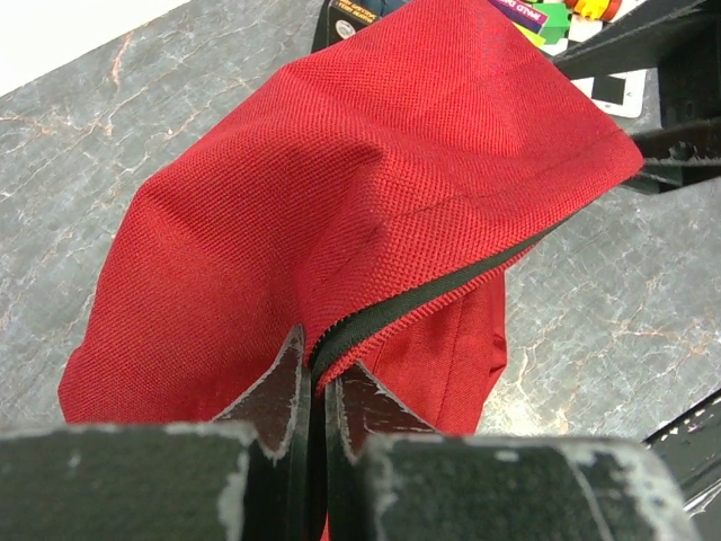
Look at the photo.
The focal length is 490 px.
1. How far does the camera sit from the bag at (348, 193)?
Approximately 12.5 centimeters
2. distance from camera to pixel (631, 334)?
Approximately 52.6 centimeters
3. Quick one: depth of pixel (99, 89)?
Approximately 56.1 centimeters
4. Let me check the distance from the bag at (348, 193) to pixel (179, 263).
Approximately 5.8 centimeters
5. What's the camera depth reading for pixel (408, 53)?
Approximately 15.7 centimeters
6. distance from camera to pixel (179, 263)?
Approximately 14.5 centimeters
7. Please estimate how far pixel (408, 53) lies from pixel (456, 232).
Approximately 7.8 centimeters
